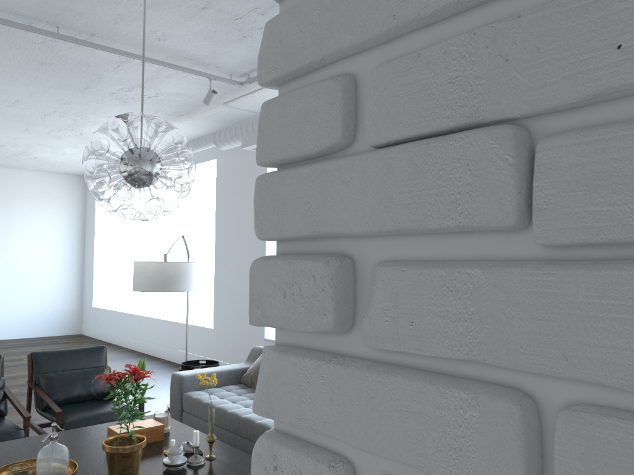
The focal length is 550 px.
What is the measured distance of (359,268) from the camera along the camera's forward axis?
16.7 inches

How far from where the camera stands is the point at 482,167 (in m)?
0.33

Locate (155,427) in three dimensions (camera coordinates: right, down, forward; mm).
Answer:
(-950, 1121, 3233)

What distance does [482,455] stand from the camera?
320 millimetres

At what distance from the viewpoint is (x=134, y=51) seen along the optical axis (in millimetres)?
4590

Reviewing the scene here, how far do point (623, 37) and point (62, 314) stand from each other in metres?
12.0

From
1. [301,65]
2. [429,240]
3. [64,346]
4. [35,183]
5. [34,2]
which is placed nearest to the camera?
[429,240]

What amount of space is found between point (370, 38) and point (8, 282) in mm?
11545

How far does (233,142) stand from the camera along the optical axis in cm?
588

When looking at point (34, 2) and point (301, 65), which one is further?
point (34, 2)

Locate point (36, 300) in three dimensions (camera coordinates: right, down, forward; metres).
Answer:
(-5.42, 1.23, 10.63)

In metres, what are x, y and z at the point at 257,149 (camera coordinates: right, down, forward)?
(-0.05, -0.08, 0.51)

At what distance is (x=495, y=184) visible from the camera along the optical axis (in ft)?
1.05

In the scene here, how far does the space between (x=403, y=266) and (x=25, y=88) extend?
623 centimetres

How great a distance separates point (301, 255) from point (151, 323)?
878 centimetres

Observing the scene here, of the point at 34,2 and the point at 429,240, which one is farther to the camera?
the point at 34,2

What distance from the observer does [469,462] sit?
33 cm

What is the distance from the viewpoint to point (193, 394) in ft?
14.5

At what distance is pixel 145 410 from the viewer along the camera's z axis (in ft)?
17.7

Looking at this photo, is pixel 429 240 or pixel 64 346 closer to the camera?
pixel 429 240

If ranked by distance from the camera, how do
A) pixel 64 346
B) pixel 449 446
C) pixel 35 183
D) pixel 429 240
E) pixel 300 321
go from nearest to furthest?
pixel 449 446 < pixel 429 240 < pixel 300 321 < pixel 64 346 < pixel 35 183

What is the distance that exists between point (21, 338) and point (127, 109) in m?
6.34

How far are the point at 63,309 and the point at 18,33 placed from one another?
25.7 ft
